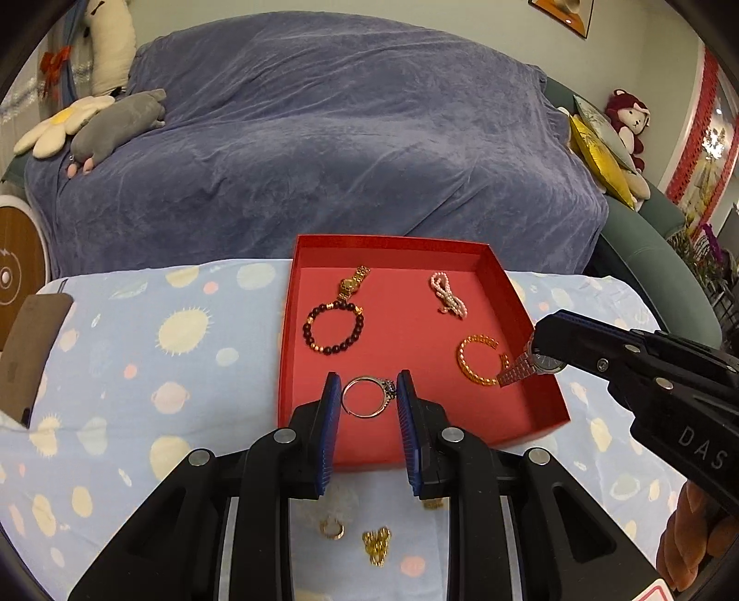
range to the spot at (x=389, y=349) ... 283 millimeters.
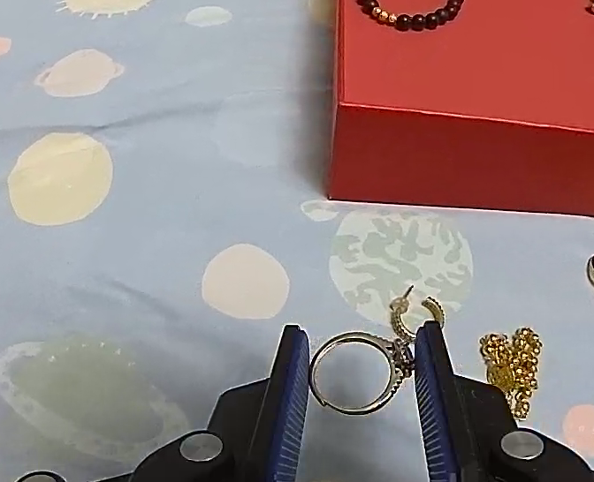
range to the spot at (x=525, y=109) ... 237 millimeters.
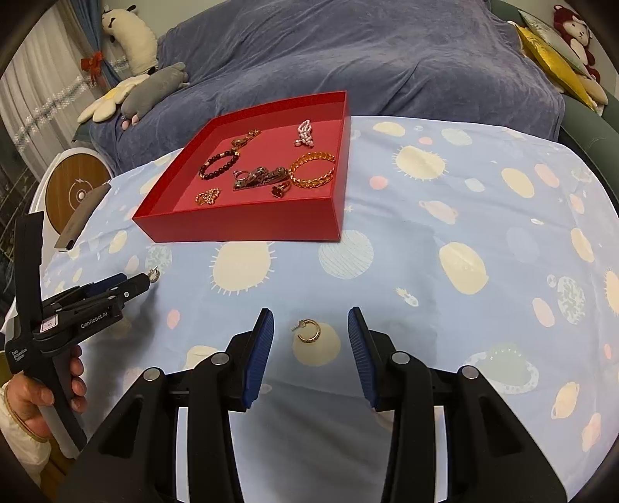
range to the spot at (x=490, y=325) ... 134 millimeters.
